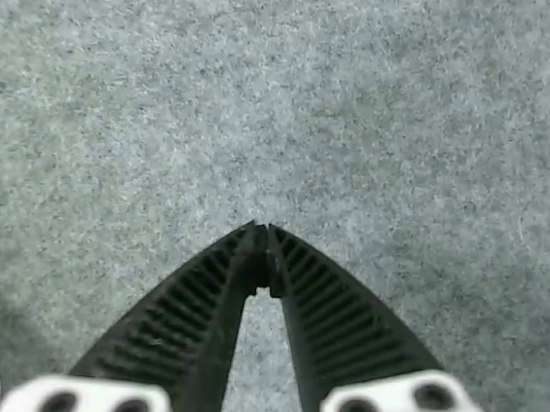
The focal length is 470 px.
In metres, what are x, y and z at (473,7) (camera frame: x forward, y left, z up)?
(0.158, -0.068, 0.068)

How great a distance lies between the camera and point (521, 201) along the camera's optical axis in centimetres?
15.8

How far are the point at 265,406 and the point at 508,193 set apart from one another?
0.11 m

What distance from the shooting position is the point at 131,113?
0.17m

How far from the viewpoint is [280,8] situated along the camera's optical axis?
164 mm

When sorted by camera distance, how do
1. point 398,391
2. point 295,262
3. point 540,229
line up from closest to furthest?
point 398,391
point 295,262
point 540,229

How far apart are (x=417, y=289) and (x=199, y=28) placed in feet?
0.39

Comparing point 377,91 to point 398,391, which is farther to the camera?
point 377,91

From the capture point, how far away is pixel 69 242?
0.17 metres

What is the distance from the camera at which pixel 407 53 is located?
0.526 feet

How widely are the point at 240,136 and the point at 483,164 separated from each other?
3.34 inches

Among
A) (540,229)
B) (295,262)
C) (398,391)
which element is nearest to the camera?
(398,391)

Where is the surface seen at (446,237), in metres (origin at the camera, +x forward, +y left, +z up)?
(0.160, -0.059, -0.011)

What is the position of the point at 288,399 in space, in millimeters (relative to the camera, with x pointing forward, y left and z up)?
(162, -5, -66)

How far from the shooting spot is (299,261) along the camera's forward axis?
11.9 cm

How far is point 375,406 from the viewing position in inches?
2.99

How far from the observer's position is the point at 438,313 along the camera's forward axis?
16.0 cm

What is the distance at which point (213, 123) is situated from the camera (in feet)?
0.55

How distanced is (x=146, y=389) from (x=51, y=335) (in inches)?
4.22

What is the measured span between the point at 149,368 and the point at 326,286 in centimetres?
4.3

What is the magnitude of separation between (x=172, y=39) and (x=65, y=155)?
57mm

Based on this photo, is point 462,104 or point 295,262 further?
point 462,104

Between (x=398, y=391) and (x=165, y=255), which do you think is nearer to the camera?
(x=398, y=391)
